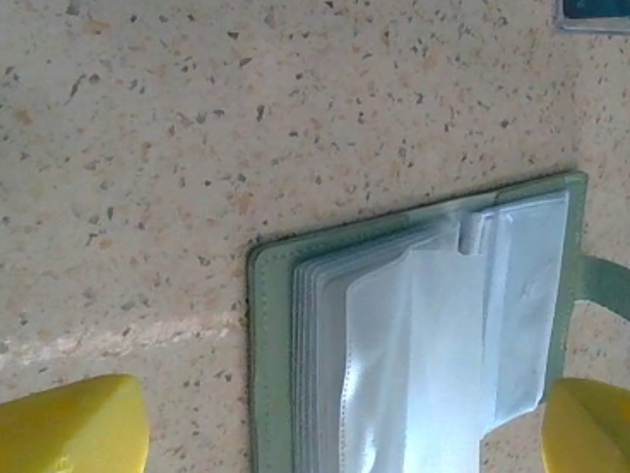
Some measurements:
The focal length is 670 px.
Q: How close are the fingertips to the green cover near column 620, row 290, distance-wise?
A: roughly 221 mm
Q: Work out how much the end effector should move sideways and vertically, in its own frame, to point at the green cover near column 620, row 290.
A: right by 116 mm; down by 100 mm
